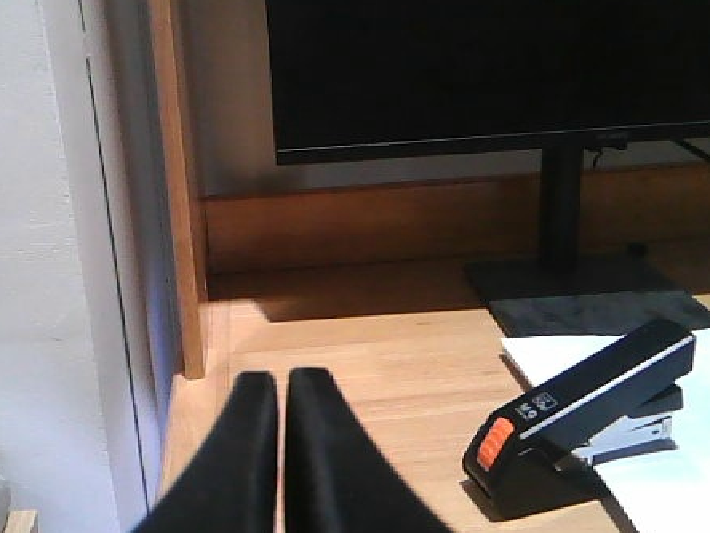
What distance is the stapler seen at [582, 420] from the camera at?
A) 112.5 centimetres
B) 73.0 centimetres
C) 30.8 centimetres
D) 47.4 centimetres
-> D
Need to know the nearer one: the spot at pixel [550, 506] or the spot at pixel [335, 421].
A) the spot at pixel [335, 421]
B) the spot at pixel [550, 506]
-> A
What's the distance to the spot at pixel [485, 479] from the camera position?
A) 47.1 centimetres
B) 71.3 centimetres
-> A
Range to the spot at pixel [392, 101]?
A) 62.0 centimetres
B) 34.1 centimetres
C) 18.8 centimetres
-> A
Identify whichever of the spot at pixel [683, 144] and the spot at pixel [709, 79] lies farther from the camera.
A) the spot at pixel [683, 144]
B) the spot at pixel [709, 79]
-> A
Distance of the spot at pixel [509, 253] from the lens?
A) 85.9 centimetres
B) 161.4 centimetres
-> A
